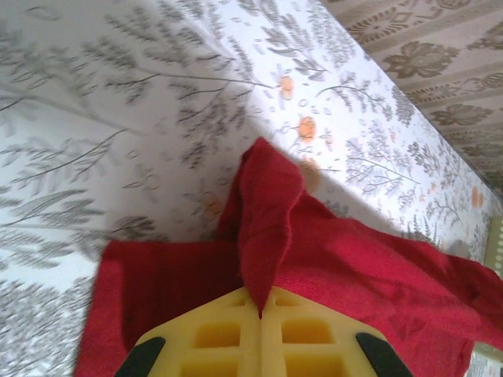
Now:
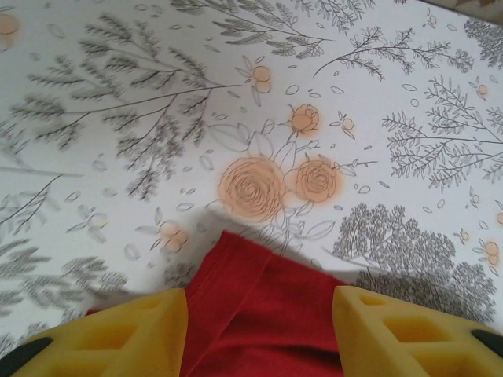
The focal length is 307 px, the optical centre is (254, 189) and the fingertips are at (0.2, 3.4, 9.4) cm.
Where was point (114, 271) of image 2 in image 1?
[160, 232]
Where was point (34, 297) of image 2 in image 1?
[84, 250]
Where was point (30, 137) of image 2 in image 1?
[99, 83]
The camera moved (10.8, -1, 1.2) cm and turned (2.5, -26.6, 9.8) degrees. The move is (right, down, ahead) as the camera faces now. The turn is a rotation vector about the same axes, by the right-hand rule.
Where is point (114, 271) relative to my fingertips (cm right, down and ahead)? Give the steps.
Same point in image 1: (160, 232)
Lens distortion: small
With the camera's turn undone = (160, 232) rotated by (-2.5, 26.6, -9.8) degrees = (315, 248)
Disparity in x = 315 - 114 = 201 px
Pixels from centre = 315 - 254 = 61 px
Depth = (focal length · move right - pixels from centre · move ahead) / disparity = (307 · 10.8 - 61 · 1.2) / 201 = (3315.6 - 73.2) / 201 = 3242.4 / 201 = 16.1 cm
Right of the camera = (x - centre x) · depth / focal length = (114 - 254) · 16.1 / 307 = -7.3 cm
Down from the camera = (y - centre y) · depth / focal length = (271 - 189) · 16.1 / 307 = 4.3 cm
Offset = (right, down, depth) - fingertips = (-7.3, 4.3, 16.1) - (0.2, 3.4, 9.4) = (-7.5, 0.9, 6.7) cm
Would closing now pinch that exact spot? no
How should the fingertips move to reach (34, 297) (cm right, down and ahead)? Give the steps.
Same point in image 1: (84, 250)
Lens distortion: small
With the camera's turn undone = (84, 250) rotated by (-2.5, 26.6, -9.8) degrees = (252, 270)
Disparity in x = 252 - 34 = 218 px
Pixels from centre = 252 - 254 = -2 px
Depth = (focal length · move right - pixels from centre · move ahead) / disparity = (307 · 10.8 - (-2) · 1.2) / 218 = (3315.6 - (-2.4)) / 218 = 3318 / 218 = 15.2 cm
Right of the camera = (x - centre x) · depth / focal length = (34 - 254) · 15.2 / 307 = -10.9 cm
Down from the camera = (y - centre y) · depth / focal length = (297 - 189) · 15.2 / 307 = 5.3 cm
Offset = (right, down, depth) - fingertips = (-10.9, 5.3, 15.2) - (0.2, 3.4, 9.4) = (-11.1, 1.9, 5.8) cm
Would closing now pinch that exact spot? no
